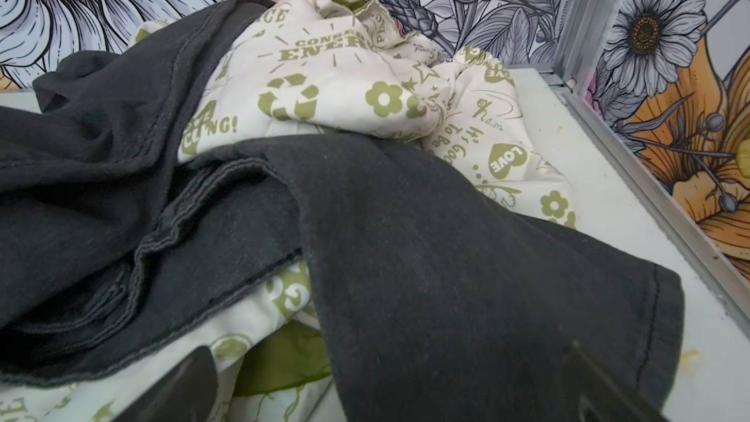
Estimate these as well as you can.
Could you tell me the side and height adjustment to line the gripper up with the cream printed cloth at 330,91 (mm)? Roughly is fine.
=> The offset is 25 mm to the left and 43 mm up.
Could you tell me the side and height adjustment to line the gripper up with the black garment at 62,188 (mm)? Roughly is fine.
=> The offset is 135 mm to the left and 14 mm up.
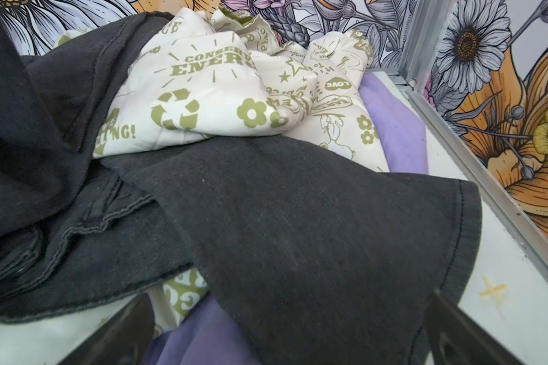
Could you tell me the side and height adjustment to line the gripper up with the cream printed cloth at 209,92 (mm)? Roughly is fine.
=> The offset is 45 mm to the left and 44 mm up.
